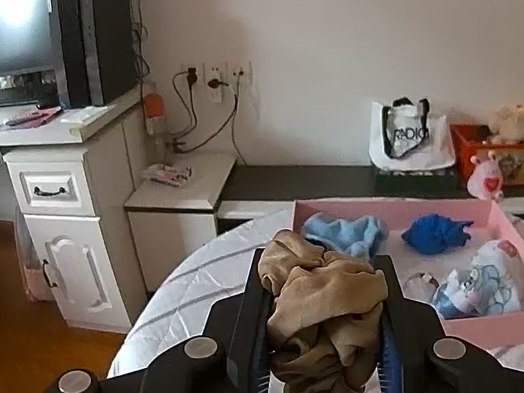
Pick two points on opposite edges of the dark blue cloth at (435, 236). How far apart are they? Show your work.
Real size ~ 5.8 cm
Endpoints: (431, 256), (441, 214)
Apparent size = sqrt((441 - 431)**2 + (256 - 214)**2) = 43 px
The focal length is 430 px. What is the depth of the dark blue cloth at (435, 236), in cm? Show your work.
Distance = focal length * real size / apparent size = 430 * 5.8 / 43 = 58.0 cm
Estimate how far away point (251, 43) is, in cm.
153.3
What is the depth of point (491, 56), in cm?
152.7
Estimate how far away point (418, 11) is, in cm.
147.6
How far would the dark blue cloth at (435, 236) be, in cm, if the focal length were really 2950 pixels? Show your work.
Distance = focal length * real size / apparent size = 2950 * 5.8 / 43 = 397.9 cm
